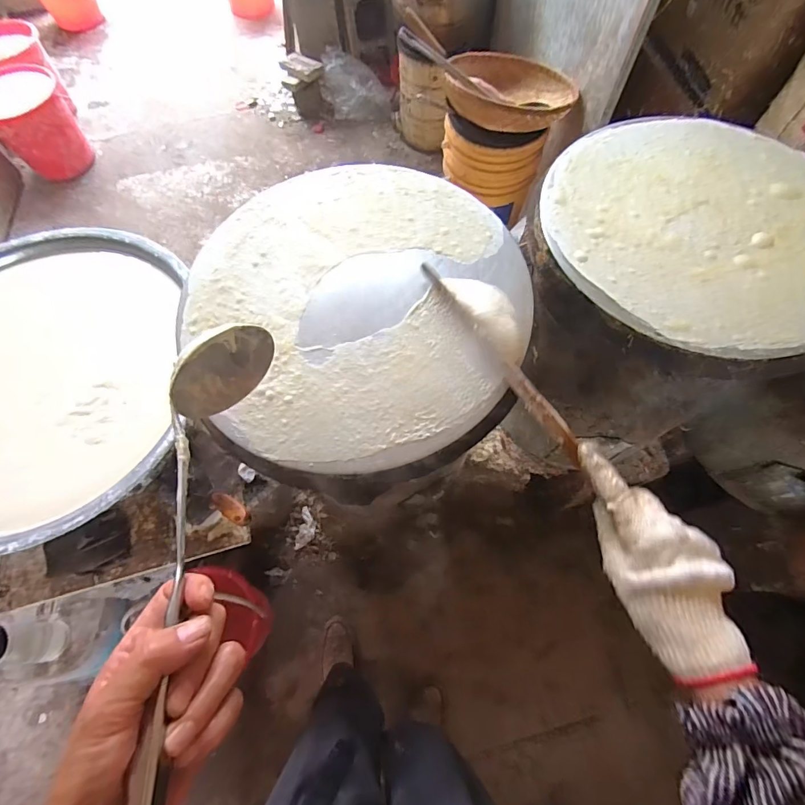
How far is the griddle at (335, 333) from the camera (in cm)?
48.3
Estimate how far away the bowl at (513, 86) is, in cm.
119.6
